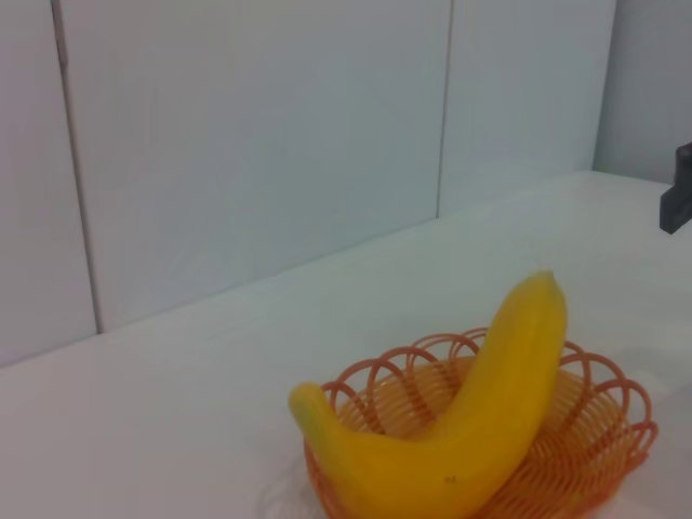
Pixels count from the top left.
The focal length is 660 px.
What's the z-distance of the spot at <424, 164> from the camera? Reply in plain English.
25.9 in.
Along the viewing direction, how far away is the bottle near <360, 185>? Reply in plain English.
No bottle in view, so I can't say.
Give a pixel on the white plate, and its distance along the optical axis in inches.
There isn't a white plate in this view.
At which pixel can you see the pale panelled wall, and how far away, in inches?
<271, 141>, 20.0 in
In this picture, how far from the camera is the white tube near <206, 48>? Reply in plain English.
I can't tell, because I don't see any white tube.
